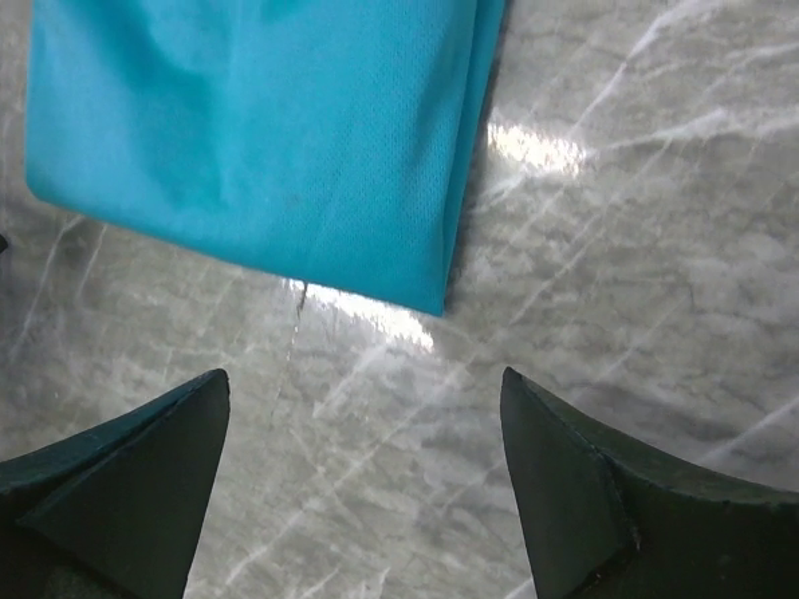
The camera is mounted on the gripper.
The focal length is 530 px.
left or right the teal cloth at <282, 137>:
left
